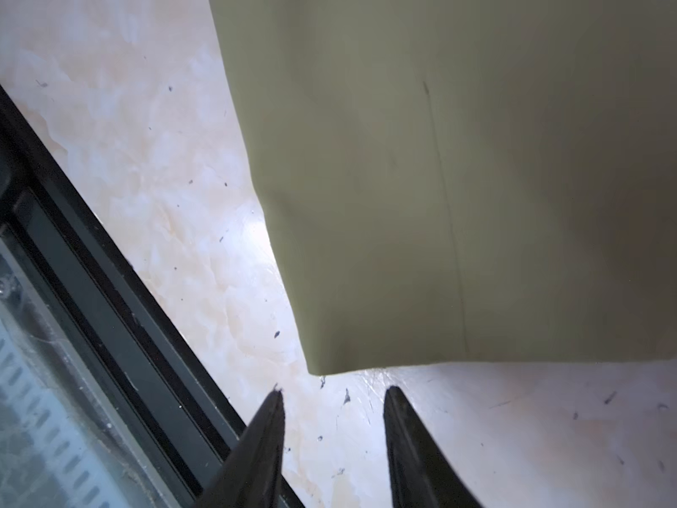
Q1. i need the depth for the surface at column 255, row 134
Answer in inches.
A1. 5.8

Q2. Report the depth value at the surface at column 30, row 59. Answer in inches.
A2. 7.1

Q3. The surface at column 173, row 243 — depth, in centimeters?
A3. 16.3

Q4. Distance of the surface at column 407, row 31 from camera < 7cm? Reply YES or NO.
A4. NO

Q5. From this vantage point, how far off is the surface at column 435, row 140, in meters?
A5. 0.126

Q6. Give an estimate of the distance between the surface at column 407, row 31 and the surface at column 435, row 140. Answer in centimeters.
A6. 4.7

